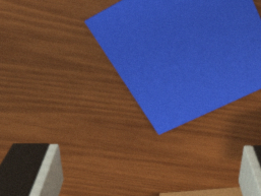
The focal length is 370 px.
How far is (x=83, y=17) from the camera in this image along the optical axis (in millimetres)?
205

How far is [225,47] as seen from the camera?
0.672 ft

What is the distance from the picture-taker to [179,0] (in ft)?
0.637

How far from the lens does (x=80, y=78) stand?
0.731 feet

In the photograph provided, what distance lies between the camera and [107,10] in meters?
0.200

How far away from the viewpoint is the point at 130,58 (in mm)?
212

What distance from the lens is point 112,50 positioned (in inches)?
8.29

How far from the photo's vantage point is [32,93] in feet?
0.754

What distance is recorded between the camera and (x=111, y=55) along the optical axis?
0.695 feet
